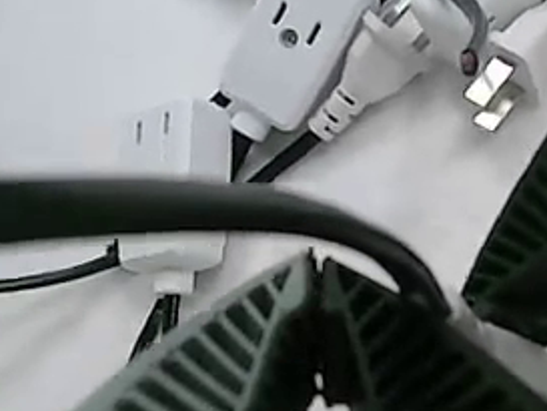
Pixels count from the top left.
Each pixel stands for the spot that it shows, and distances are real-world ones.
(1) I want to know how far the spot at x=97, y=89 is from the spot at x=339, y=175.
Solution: 8.8 cm.
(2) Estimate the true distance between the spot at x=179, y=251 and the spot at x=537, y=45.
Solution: 10.6 cm.
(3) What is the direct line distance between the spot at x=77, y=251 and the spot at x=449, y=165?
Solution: 11.2 cm.
